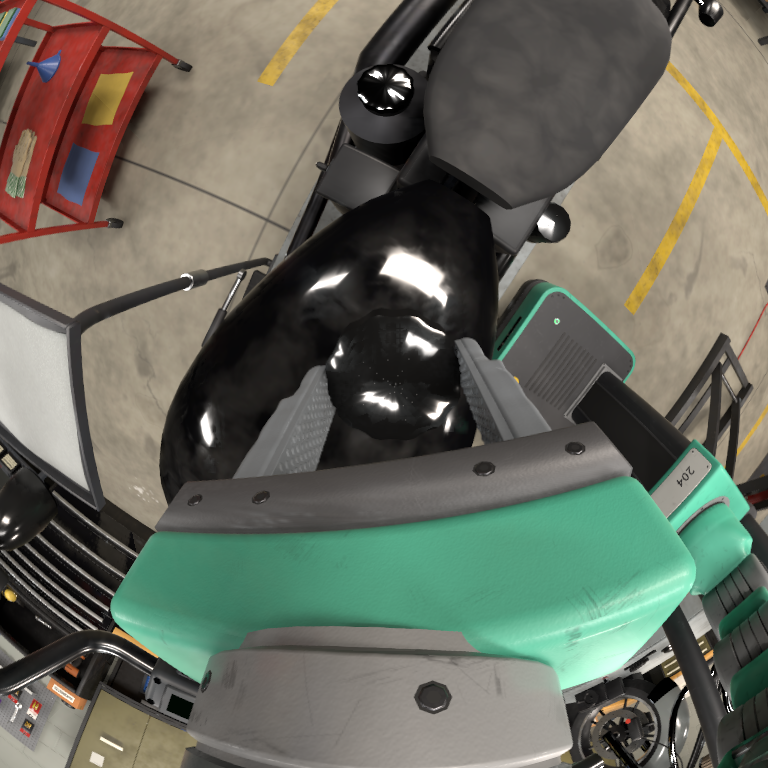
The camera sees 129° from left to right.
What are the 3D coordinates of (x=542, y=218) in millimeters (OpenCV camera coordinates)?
(261, -273, 473)

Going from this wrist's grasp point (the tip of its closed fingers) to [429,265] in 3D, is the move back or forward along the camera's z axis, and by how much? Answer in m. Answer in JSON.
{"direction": "forward", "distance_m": 0.092}

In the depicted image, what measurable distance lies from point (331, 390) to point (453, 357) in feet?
0.21

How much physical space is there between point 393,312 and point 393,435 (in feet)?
0.22

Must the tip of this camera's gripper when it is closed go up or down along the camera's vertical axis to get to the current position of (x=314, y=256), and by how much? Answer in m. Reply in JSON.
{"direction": "up", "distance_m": 0.104}

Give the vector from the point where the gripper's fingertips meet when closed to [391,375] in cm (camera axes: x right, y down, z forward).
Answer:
(-0.2, 0.2, -1.9)

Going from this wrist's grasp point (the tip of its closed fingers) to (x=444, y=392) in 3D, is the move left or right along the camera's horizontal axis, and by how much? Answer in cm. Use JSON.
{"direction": "right", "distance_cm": 2.5}

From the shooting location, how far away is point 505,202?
0.29 metres

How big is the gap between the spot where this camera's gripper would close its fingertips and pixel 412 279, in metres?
0.12

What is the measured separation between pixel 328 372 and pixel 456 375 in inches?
2.56

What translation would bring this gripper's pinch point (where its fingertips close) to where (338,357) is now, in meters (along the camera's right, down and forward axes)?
(-0.028, -0.007, -0.018)

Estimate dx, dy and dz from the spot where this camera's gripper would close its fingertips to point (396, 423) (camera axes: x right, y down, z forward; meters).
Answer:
(0.001, 0.027, -0.007)

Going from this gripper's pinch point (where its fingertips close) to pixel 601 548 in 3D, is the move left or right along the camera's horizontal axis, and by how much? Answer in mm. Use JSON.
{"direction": "right", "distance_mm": 28}

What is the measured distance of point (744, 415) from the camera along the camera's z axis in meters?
1.38

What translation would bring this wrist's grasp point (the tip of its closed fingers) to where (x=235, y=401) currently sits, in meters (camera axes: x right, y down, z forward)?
(-0.132, 0.021, 0.085)

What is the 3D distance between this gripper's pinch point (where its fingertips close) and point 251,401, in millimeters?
145

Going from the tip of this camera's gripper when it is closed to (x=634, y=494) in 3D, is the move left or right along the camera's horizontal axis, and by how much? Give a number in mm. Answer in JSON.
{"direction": "right", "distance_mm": 39}

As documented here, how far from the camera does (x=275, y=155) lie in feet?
3.36

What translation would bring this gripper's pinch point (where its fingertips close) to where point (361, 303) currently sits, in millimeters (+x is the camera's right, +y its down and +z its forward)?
(-24, -59, 84)

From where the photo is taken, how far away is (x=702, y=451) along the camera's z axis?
36.1 centimetres
